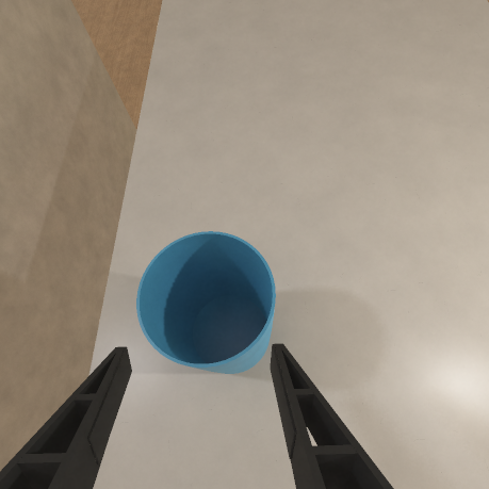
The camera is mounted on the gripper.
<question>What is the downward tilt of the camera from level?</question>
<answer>About 63 degrees.</answer>
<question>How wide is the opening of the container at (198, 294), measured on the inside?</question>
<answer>About 9.4 centimeters.</answer>
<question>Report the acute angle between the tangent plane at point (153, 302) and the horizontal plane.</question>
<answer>About 90 degrees.</answer>
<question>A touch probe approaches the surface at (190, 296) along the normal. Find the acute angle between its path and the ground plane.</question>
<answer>About 1 degree.</answer>
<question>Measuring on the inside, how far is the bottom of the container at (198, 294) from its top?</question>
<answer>About 15.5 centimeters.</answer>
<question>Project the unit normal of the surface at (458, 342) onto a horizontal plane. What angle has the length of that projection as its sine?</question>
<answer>About 0 degrees.</answer>
